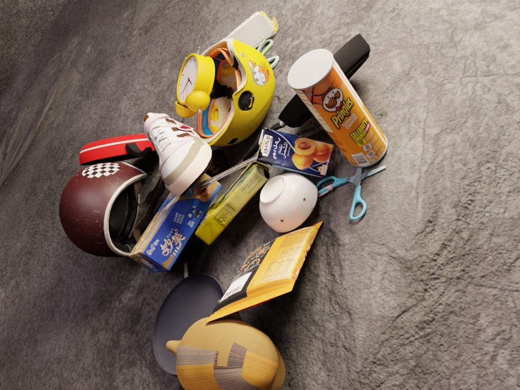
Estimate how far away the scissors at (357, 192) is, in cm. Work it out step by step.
Opposite edges: (318, 196), (385, 166)
Physical span across the view ≈ 12.8 cm
Span in pixels = √((385 - 318)² + (196 - 166)²) = 73 px
Focal length ≈ 500 px
Distance from the camera = focal length × physical span / span in pixels = 500 × 12.8 / 73 = 87.7 cm
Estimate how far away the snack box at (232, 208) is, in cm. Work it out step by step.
Opposite edges: (264, 164), (199, 238)
Physical span across the view ≈ 19.4 cm
Span in pixels = √((264 - 199)² + (238 - 164)²) = 98 px
Distance from the camera = focal length × physical span / span in pixels = 500 × 19.4 / 98 = 99.0 cm
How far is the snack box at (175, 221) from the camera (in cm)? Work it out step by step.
Opposite edges: (217, 182), (158, 272)
Physical span across the view ≈ 22.2 cm
Span in pixels = √((217 - 158)² + (272 - 182)²) = 108 px
Distance from the camera = focal length × physical span / span in pixels = 500 × 22.2 / 108 = 102.8 cm
